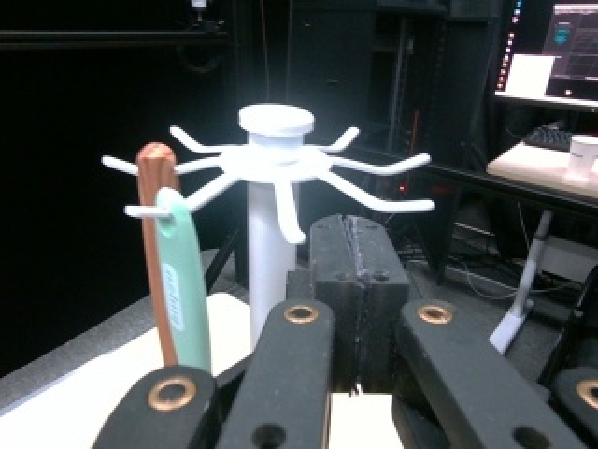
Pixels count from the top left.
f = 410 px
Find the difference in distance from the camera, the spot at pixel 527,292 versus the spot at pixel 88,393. By about 993 mm.
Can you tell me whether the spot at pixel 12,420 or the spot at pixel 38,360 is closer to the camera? The spot at pixel 12,420 is nearer the lens.
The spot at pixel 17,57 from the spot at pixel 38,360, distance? I get 933 mm.
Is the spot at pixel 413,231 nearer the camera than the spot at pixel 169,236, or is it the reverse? Should be the spot at pixel 169,236.
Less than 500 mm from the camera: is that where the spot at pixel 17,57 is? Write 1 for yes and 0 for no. 0
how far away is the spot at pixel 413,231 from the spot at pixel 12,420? Approximately 1819 mm.
